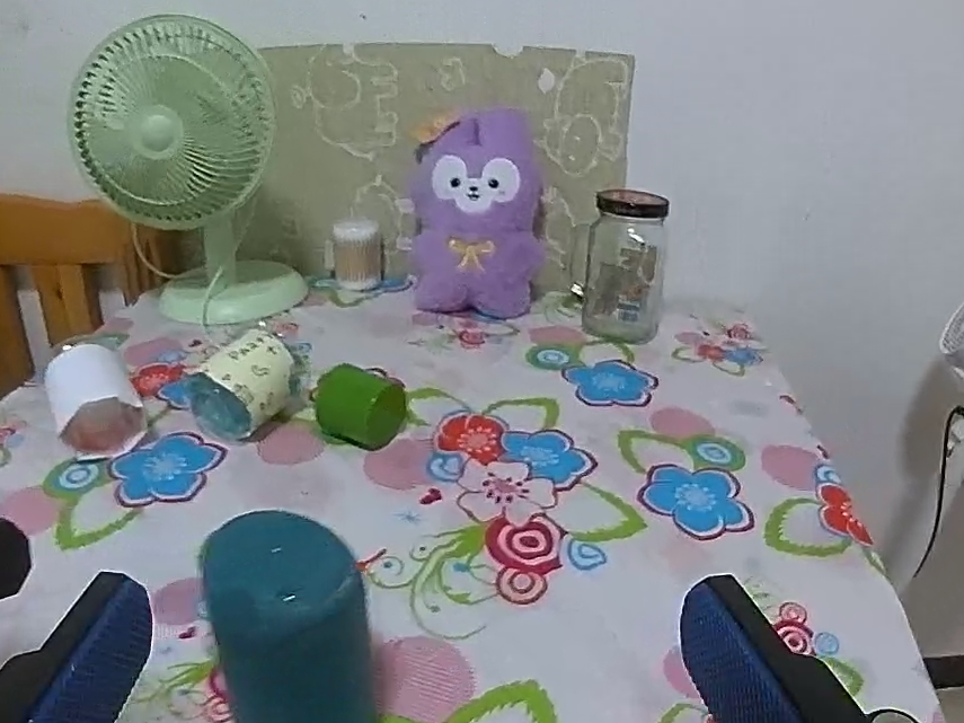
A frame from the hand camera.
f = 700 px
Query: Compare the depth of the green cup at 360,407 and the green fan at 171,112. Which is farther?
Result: the green fan
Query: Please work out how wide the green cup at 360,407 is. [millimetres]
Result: 69 mm
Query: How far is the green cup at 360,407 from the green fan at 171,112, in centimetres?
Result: 34.1 cm
